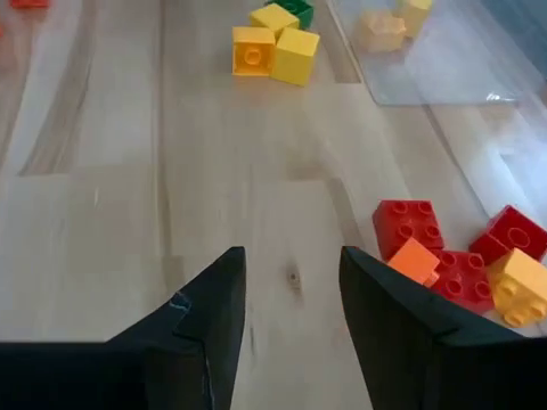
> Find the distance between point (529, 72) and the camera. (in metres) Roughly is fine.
About 0.35 metres.
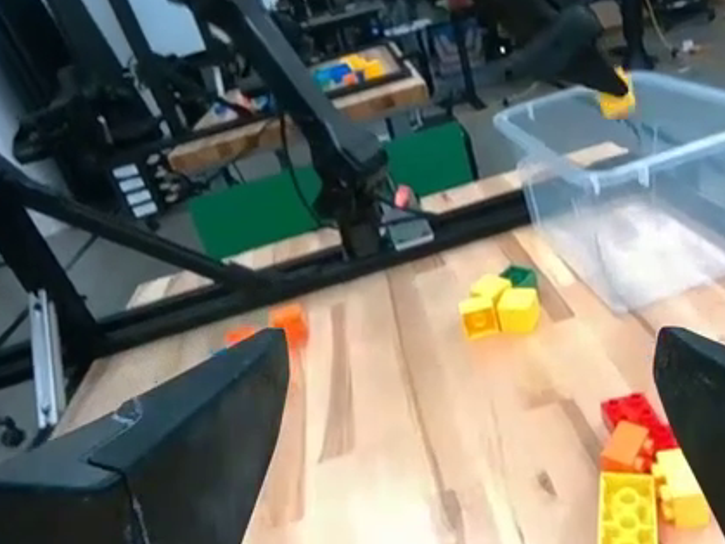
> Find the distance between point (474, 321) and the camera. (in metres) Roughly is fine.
About 0.53 metres.
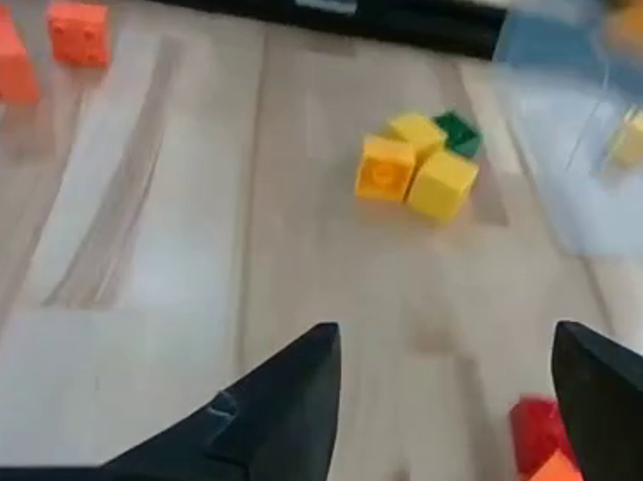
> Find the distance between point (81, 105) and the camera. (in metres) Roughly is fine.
About 0.37 metres.
